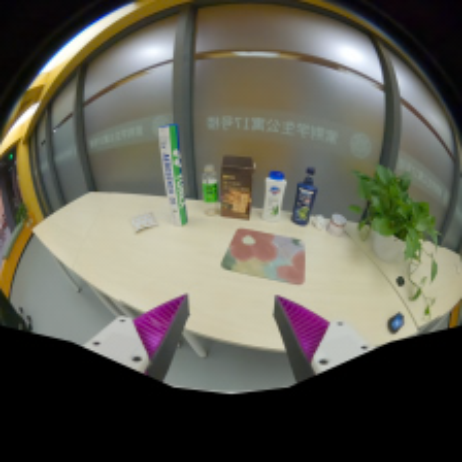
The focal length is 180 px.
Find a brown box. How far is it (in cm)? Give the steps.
Location: (238, 186)
Endpoints: (221, 186), (250, 186)
Apparent size = 250 - 221 = 29 px
Real size: about 10.9 cm
Distance from the camera = focal length * real size / apparent size = 180 * 10.9 / 29 = 67.7 cm
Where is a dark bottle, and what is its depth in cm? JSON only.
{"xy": [306, 199], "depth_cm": 63.4}
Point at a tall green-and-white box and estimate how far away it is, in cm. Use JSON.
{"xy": [174, 176], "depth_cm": 56.8}
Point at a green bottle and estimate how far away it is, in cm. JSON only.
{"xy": [209, 190], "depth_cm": 69.1}
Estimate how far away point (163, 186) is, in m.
0.99
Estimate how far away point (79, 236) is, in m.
0.64
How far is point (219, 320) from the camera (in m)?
0.40
